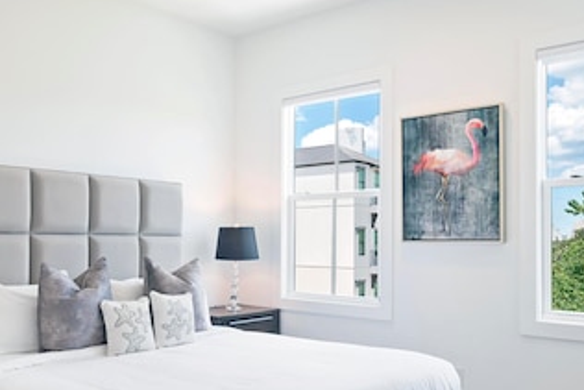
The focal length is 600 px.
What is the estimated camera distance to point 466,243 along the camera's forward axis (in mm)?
3961

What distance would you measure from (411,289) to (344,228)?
30.7 inches

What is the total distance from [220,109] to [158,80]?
73 cm

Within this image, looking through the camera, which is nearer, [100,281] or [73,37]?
[100,281]

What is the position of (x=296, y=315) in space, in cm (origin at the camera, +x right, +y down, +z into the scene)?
(2, 95, 470)

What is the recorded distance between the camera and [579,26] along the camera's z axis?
3.70m

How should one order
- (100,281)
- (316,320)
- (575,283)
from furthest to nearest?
(316,320) → (575,283) → (100,281)

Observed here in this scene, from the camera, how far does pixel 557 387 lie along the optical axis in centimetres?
361

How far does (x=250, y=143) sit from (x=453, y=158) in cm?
175

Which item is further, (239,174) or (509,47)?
(239,174)

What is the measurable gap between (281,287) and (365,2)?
2219mm

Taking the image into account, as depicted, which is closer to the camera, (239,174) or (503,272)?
(503,272)

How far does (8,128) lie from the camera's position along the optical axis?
3447 mm

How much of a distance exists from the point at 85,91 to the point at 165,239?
46.2 inches

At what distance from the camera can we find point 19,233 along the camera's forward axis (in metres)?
3.30

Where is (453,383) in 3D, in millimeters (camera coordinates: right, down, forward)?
(753, 902, 2912)

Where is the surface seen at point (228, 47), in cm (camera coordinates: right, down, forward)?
(-57, -126, 519)

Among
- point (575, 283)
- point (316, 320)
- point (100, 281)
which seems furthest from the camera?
point (316, 320)

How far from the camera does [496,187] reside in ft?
12.8

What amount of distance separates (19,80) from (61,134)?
0.42 metres

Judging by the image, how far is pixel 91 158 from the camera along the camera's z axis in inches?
155

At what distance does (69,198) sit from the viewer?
3.58 meters

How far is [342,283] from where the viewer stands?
4.65m
